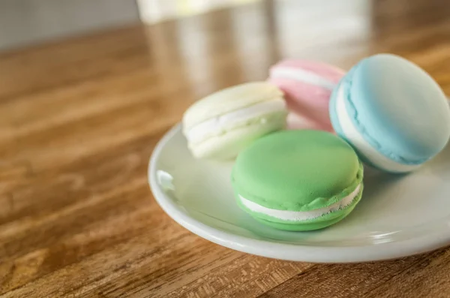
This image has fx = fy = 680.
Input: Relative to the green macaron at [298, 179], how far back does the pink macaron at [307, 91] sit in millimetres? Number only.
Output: 57
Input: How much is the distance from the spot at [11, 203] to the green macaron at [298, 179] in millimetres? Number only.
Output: 125
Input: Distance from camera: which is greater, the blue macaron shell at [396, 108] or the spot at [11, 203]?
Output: spot at [11, 203]
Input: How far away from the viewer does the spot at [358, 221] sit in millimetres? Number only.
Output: 226
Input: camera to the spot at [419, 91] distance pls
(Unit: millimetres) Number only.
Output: 247
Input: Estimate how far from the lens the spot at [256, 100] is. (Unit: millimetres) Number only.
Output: 265
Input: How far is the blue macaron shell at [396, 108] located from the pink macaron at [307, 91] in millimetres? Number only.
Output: 50
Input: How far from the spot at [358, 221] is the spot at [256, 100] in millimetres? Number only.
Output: 66
